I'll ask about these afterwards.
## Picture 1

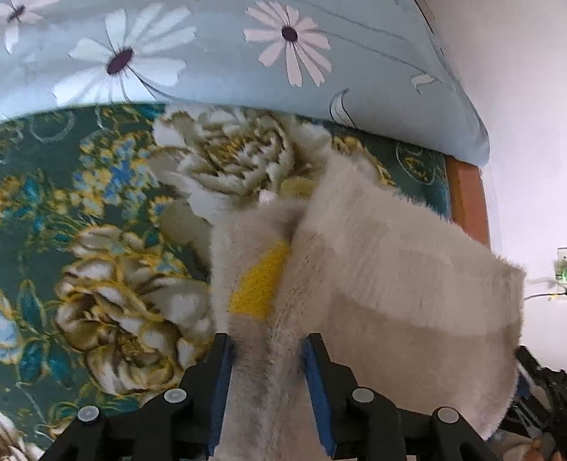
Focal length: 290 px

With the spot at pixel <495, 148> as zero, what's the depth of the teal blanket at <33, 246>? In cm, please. -117.3 cm
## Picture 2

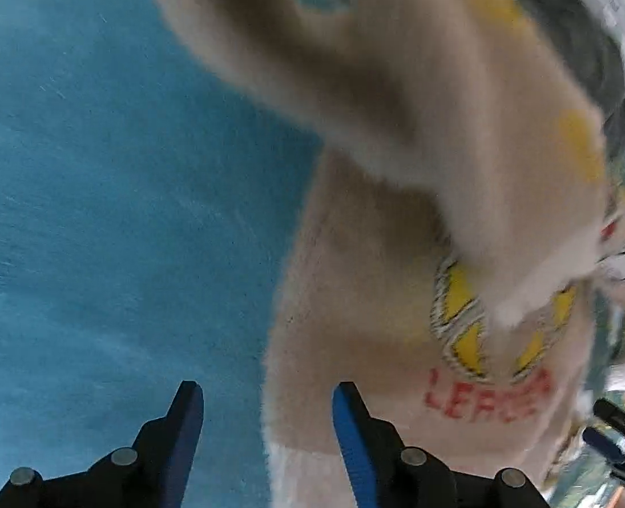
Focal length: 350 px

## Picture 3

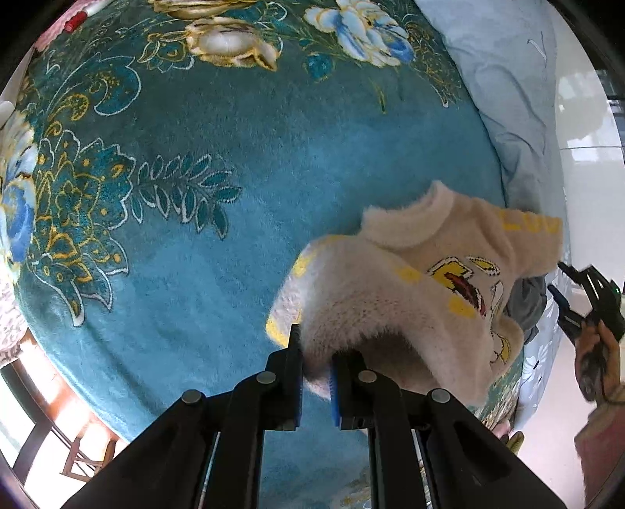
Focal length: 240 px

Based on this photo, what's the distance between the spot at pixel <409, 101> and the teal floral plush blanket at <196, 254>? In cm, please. 32.7 cm
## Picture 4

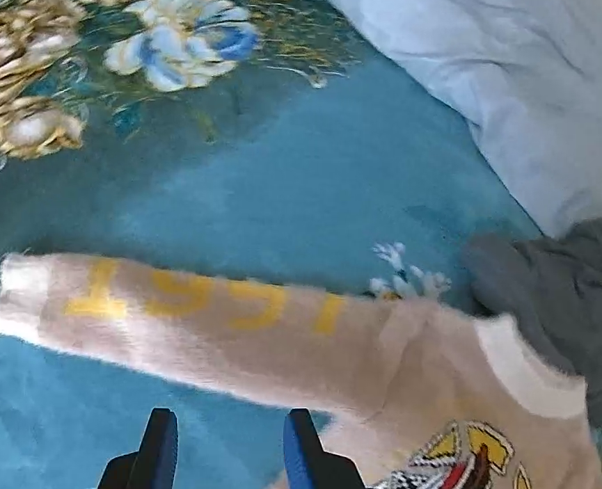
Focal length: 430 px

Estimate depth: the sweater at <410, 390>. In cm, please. 33.5 cm
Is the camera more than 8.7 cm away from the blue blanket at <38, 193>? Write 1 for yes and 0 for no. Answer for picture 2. 1
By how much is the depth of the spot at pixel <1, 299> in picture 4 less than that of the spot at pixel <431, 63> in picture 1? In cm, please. 16.2 cm
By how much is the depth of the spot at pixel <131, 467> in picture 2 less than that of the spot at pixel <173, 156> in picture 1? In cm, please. 26.8 cm
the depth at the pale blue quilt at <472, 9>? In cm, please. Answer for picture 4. 49.9 cm
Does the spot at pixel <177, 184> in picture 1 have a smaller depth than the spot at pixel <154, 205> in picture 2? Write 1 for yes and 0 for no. 0
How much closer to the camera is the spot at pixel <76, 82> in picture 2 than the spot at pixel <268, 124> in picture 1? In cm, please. 25.8 cm
